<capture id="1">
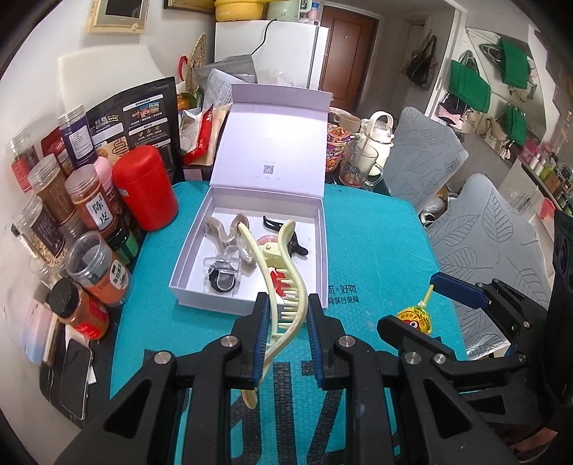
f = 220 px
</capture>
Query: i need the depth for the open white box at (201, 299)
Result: ~11.3 inches
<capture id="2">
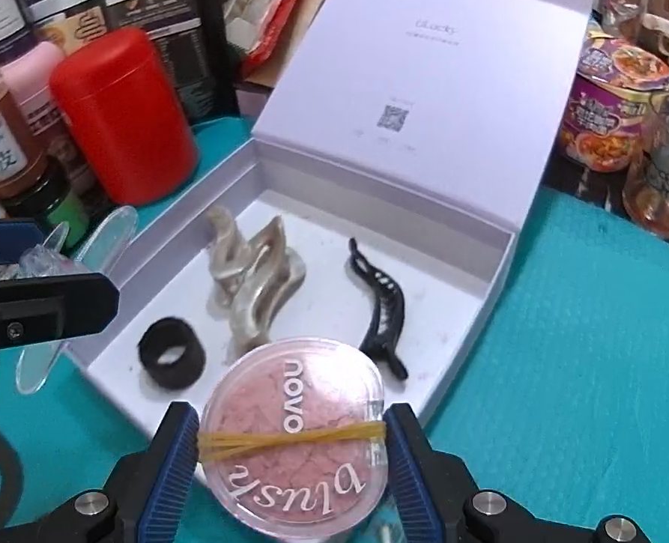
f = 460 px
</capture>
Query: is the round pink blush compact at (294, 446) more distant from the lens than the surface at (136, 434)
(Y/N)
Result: N
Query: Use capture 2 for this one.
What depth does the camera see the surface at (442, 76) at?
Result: ~12.1 inches
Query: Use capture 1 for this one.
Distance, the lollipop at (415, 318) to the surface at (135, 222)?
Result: ~20.2 inches
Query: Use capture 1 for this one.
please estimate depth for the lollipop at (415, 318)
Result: ~4.4 inches
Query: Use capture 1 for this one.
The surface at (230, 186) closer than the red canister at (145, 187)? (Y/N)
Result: N
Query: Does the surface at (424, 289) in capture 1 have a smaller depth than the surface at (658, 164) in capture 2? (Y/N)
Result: N
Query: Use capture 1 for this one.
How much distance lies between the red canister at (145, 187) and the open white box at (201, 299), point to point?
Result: ~8.6 inches
